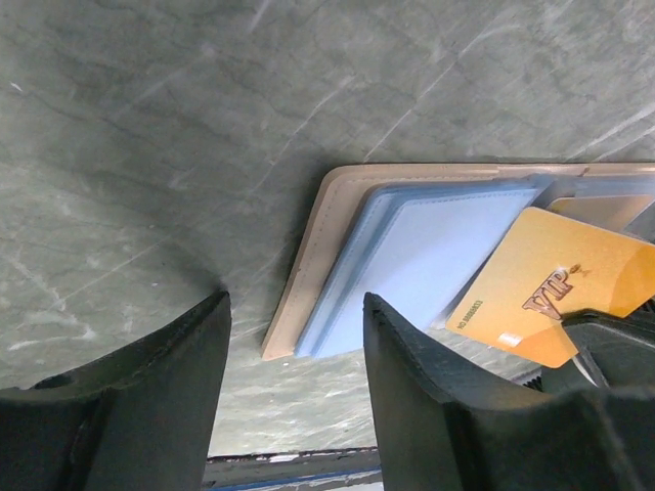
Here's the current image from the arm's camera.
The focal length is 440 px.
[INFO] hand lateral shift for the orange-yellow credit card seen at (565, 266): Right by 10 centimeters.
